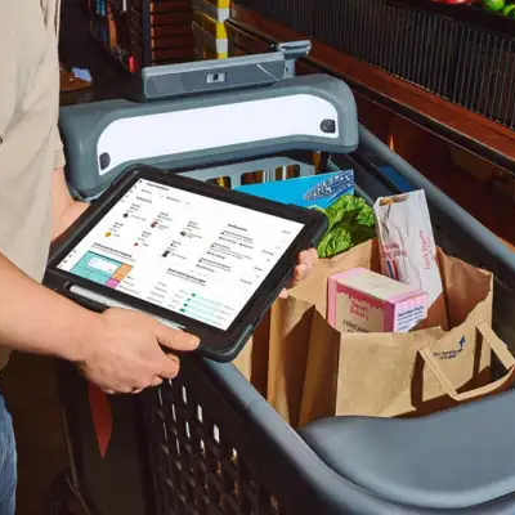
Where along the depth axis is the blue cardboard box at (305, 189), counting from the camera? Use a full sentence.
Along the camera's viewing axis, the blue cardboard box at (305, 189) is 2.00m out.
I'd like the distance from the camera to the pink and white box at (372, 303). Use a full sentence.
The estimated depth of the pink and white box at (372, 303) from the camera is 1.70m.
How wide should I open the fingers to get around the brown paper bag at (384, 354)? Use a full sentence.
The span of the brown paper bag at (384, 354) from edge to edge is 0.27m.
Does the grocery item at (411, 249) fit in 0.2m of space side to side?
Yes.
